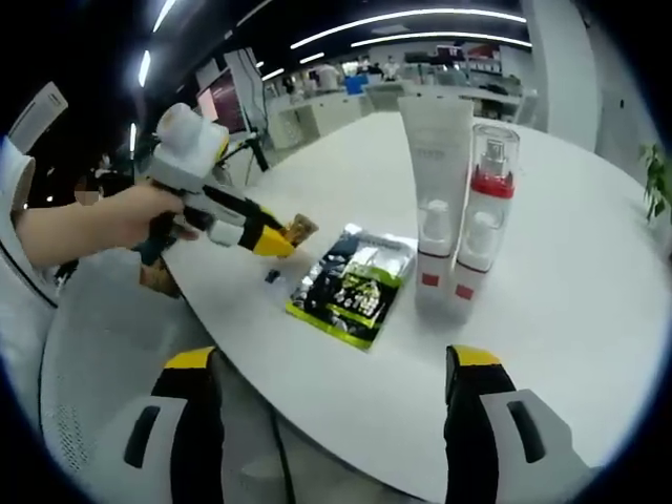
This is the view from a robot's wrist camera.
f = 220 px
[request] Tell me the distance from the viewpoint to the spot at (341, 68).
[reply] 359.4 cm
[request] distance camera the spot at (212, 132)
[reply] 16.3 cm
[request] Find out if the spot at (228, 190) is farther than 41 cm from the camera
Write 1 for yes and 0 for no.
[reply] 0
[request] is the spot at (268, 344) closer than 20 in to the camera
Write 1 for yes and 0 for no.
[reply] 1
